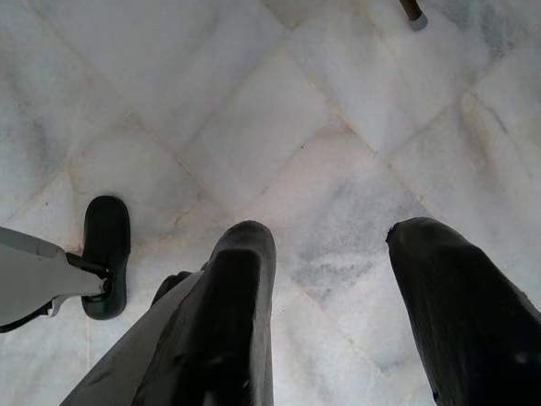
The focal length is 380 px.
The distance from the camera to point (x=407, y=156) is 26.1 in.
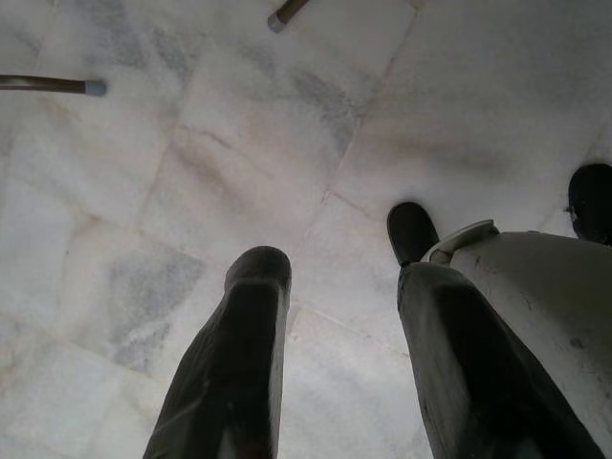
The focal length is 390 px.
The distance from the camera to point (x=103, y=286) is 29.0 in.
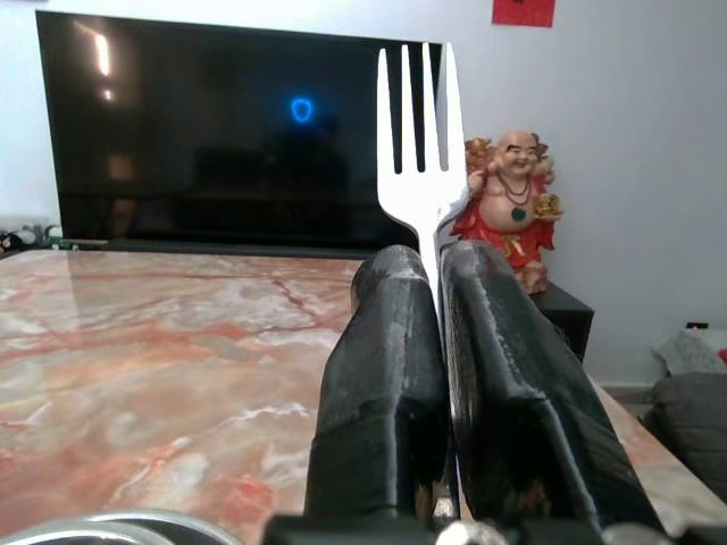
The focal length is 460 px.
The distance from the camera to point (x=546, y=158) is 56.0 in.
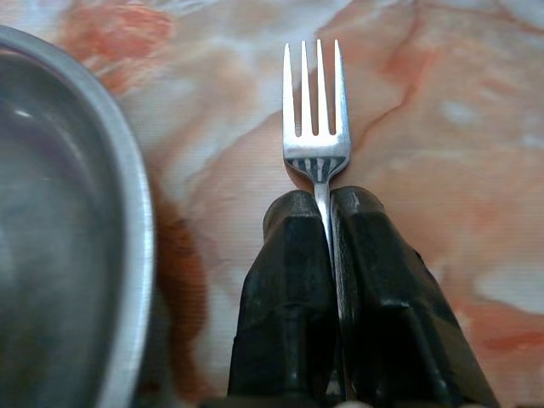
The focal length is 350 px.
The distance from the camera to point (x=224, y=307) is 3.8 in.
